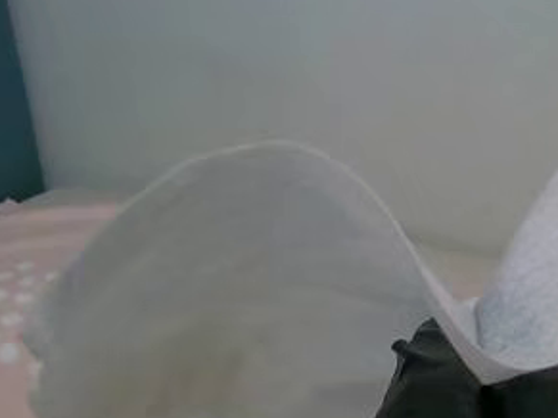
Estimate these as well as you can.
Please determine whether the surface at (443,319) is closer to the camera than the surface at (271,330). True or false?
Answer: true
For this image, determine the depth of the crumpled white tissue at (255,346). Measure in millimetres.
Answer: 132
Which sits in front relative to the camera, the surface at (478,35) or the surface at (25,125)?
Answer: surface at (478,35)
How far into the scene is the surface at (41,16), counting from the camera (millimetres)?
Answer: 1063
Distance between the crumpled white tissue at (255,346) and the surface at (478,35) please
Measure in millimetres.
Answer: 756
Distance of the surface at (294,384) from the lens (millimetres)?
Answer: 128
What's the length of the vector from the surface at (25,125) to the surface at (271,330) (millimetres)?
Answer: 1066
